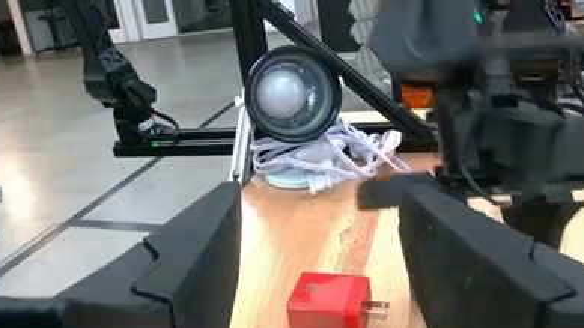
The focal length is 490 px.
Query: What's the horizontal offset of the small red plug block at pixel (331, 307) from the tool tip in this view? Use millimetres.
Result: right 34
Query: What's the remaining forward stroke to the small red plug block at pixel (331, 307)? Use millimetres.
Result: 188
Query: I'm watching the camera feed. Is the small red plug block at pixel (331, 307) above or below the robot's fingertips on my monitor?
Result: below
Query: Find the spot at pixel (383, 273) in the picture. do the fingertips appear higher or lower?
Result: higher
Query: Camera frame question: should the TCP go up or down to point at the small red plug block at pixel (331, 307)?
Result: down
